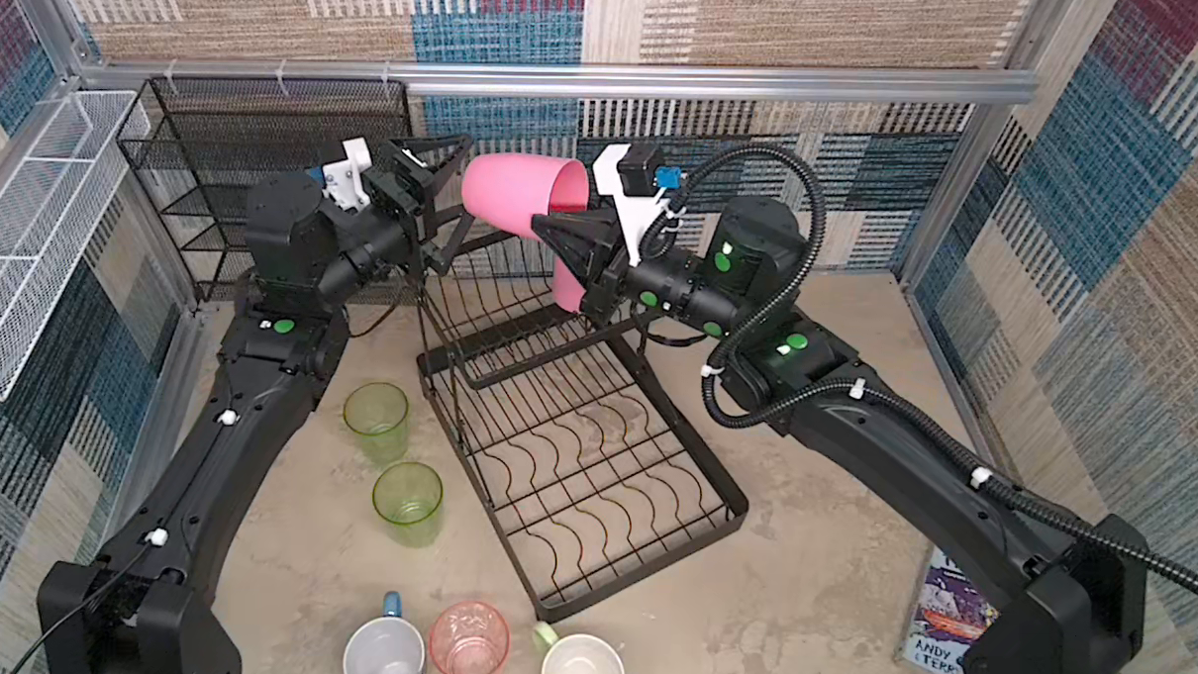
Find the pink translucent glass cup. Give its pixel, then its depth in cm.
(469, 639), 86.2 cm
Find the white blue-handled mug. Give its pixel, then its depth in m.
(383, 656), 0.829 m
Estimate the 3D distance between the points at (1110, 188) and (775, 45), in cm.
41.5
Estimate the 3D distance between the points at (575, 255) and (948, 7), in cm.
64.4
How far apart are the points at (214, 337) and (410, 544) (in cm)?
49.7
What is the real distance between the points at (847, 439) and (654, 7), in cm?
62.6
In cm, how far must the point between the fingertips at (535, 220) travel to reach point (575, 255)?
4.8
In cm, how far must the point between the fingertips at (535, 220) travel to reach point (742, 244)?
20.4
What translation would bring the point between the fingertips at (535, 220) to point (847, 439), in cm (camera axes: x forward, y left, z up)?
-13.7, -21.9, -18.1
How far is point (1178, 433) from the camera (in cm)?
76.3
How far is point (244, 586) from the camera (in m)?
0.911
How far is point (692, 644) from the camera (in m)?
0.865
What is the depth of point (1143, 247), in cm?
80.2
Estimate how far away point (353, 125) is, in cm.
103.6
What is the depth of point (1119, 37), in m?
0.824
